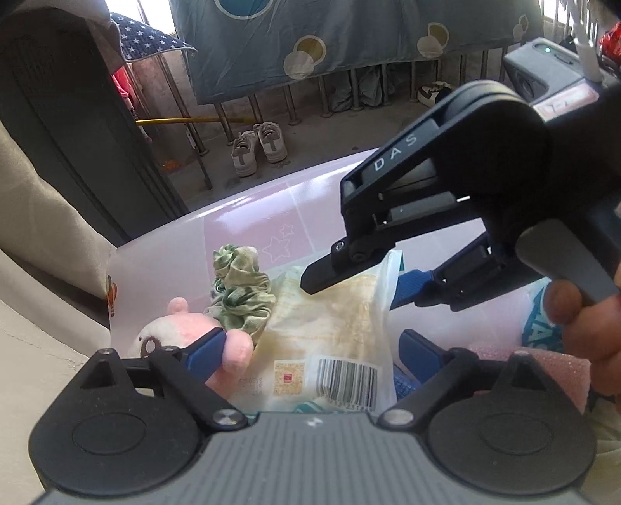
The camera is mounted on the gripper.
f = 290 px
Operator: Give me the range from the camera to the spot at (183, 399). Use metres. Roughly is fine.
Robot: 0.07 metres
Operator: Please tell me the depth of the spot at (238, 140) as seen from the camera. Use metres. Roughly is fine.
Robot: 1.03 metres
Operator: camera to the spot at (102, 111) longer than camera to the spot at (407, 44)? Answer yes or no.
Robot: no
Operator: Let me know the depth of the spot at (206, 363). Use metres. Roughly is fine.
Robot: 0.11 metres
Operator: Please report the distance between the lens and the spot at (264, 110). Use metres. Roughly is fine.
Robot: 1.15 metres
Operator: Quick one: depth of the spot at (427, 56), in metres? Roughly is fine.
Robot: 0.96 metres
